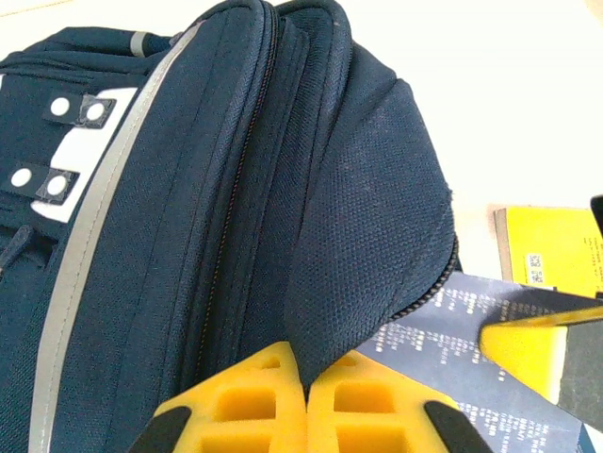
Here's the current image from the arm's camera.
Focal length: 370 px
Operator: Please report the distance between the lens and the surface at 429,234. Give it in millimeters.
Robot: Approximately 82 millimeters
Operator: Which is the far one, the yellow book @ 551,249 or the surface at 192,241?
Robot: The yellow book @ 551,249
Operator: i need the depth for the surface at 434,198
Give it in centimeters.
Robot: Approximately 8.7 centimeters
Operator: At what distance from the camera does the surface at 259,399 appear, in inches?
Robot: Approximately 2.8 inches
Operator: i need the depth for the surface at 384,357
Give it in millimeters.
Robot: Approximately 195 millimeters
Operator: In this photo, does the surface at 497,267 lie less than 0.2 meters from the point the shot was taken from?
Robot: Nope
